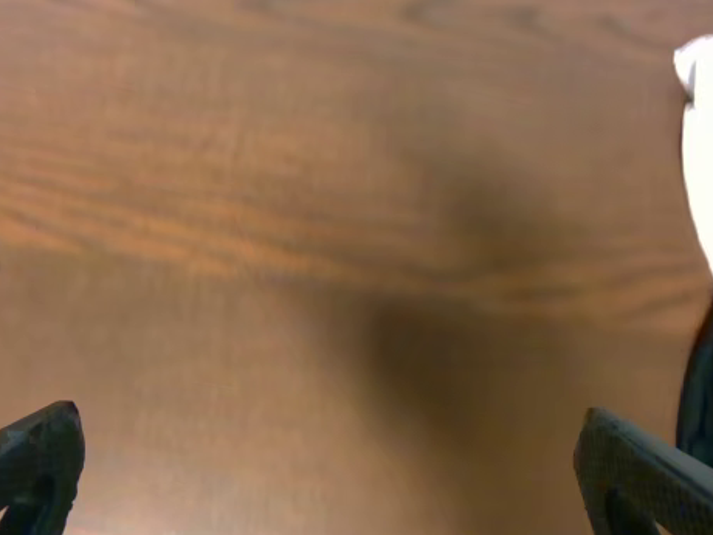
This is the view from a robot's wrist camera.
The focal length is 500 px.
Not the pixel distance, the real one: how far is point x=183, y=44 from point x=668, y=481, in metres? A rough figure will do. Approximately 0.42 m.
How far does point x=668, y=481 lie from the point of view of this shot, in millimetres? Approximately 72 mm.
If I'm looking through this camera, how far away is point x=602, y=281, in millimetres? Approximately 334 mm.
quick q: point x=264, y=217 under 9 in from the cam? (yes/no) No.
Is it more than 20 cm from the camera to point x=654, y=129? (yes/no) Yes.
